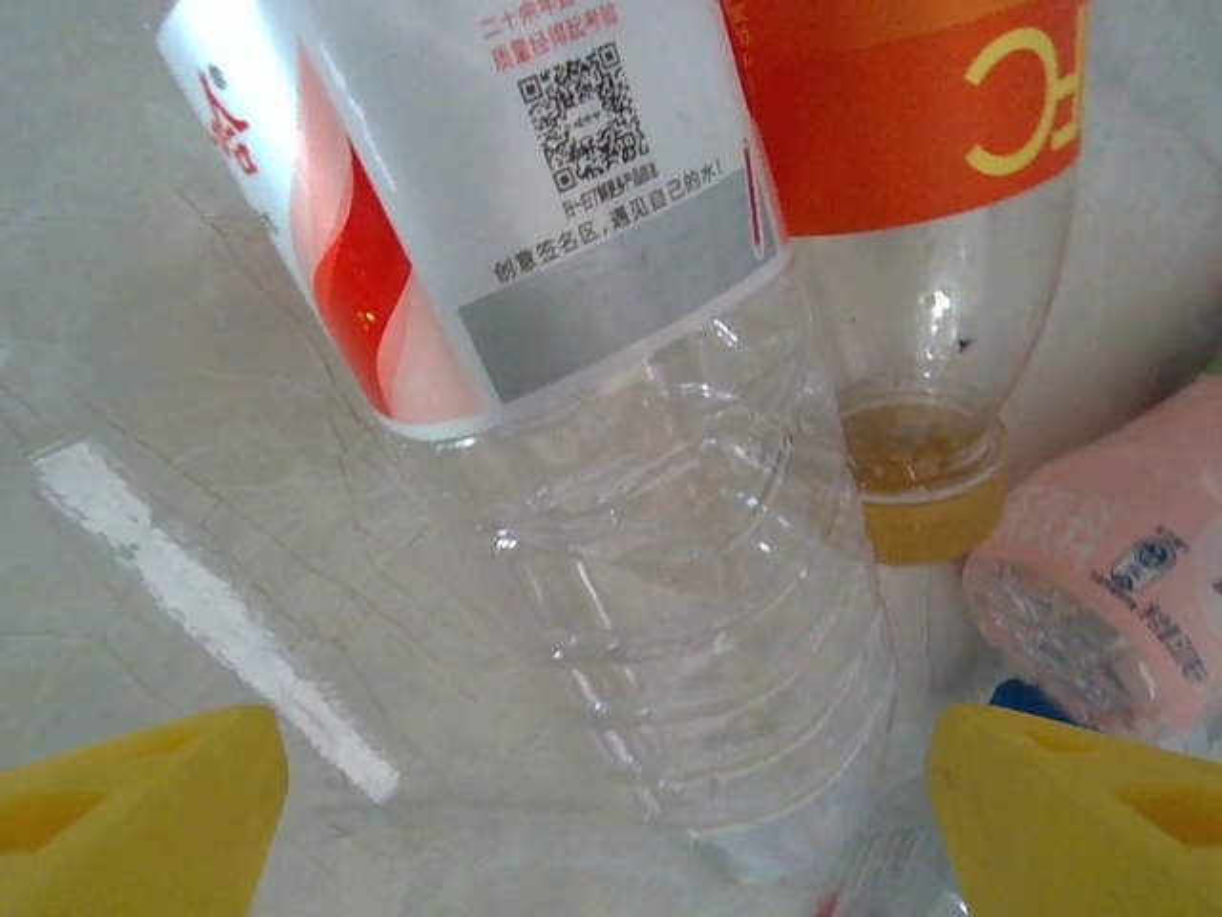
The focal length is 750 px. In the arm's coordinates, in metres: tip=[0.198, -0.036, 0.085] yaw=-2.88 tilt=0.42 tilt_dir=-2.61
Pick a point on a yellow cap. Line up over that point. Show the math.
Yellow cap: at (938, 526)
Spot straight below the gripper: (468, 529)
Offset right in the picture ~ 0.079 m
Offset up in the picture ~ 0.005 m
Picture right, in the arm's axes = (cos(yaw), sin(yaw)) = (cos(-2.88), sin(-2.88)) = (-0.966, -0.259)
Picture up, in the arm's axes = (-sin(yaw), cos(yaw)) = (0.259, -0.966)
Move = offset right * picture right + offset up * picture up = 0.079 * (-0.966, -0.259) + 0.005 * (0.259, -0.966) = (-0.075, -0.025) m
Target = tip + move = (0.198, -0.036) + (-0.075, -0.025) = (0.123, -0.061) m
Length of the move = sqrt((-0.075)**2 + (-0.025)**2) = 0.079 m
Lined up before the move (within 0.02 m)? 0.079 >= 0.02, so no
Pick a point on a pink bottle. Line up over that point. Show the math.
Pink bottle: at (1127, 595)
Spot straight below the gripper: (468, 529)
Offset right in the picture ~ 0.127 m
Offset up in the picture ~ -0.016 m
Picture right, in the arm's axes = (cos(yaw), sin(yaw)) = (cos(-2.88), sin(-2.88)) = (-0.966, -0.259)
Picture up, in the arm's axes = (-sin(yaw), cos(yaw)) = (0.259, -0.966)
Move = offset right * picture right + offset up * picture up = 0.127 * (-0.966, -0.259) + (-0.016) * (0.259, -0.966) = (-0.127, -0.017) m
Target = tip + move = (0.198, -0.036) + (-0.127, -0.017) = (0.071, -0.053) m
Length of the move = sqrt((-0.127)**2 + (-0.017)**2) = 0.128 m
Lined up before the move (within 0.02 m)? 0.128 >= 0.02, so no
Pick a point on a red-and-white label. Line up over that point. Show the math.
Red-and-white label: at (573, 362)
Spot straight below the gripper: (468, 529)
Offset right in the picture ~ -0.001 m
Offset up in the picture ~ 0.047 m
Picture right, in the arm's axes = (cos(yaw), sin(yaw)) = (cos(-2.88), sin(-2.88)) = (-0.966, -0.259)
Picture up, in the arm's axes = (-sin(yaw), cos(yaw)) = (0.259, -0.966)
Move = offset right * picture right + offset up * picture up = -0.001 * (-0.966, -0.259) + 0.047 * (0.259, -0.966) = (0.013, -0.045) m
Target = tip + move = (0.198, -0.036) + (0.013, -0.045) = (0.211, -0.081) m
Length of the move = sqrt(0.013**2 + (-0.045)**2) = 0.047 m
Lined up before the move (within 0.02 m)? 0.047 >= 0.02, so no
